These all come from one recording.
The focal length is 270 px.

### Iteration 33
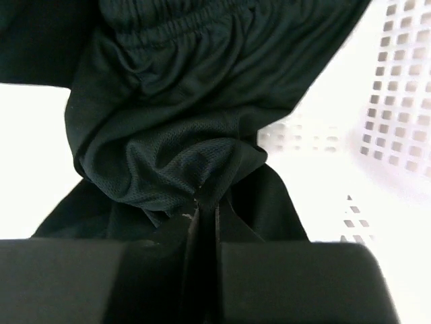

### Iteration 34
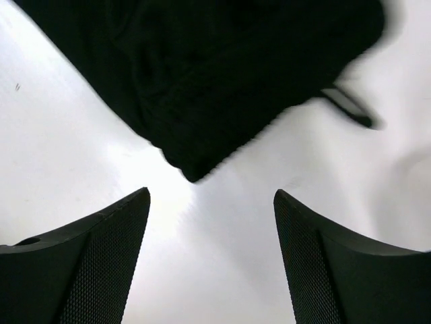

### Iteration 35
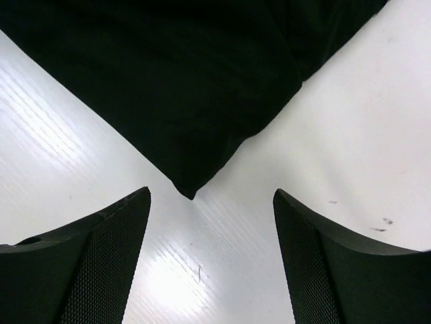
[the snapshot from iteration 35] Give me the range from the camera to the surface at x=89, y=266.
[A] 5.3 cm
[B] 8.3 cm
B

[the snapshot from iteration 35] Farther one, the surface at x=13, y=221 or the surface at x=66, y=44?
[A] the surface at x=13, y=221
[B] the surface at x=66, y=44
A

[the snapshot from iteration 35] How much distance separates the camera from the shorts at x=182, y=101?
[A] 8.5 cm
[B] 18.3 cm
B

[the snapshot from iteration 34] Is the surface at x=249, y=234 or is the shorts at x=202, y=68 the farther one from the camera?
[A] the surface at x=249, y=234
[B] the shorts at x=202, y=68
A

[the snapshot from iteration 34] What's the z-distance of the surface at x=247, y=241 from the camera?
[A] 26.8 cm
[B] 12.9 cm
A

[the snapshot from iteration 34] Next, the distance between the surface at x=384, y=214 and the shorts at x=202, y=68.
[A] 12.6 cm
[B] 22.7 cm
B

